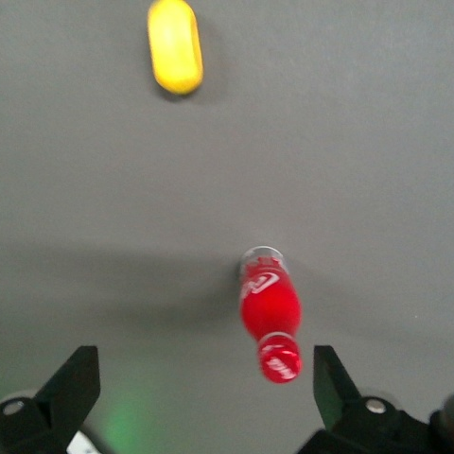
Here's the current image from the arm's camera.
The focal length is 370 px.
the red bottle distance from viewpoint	10.6 inches.
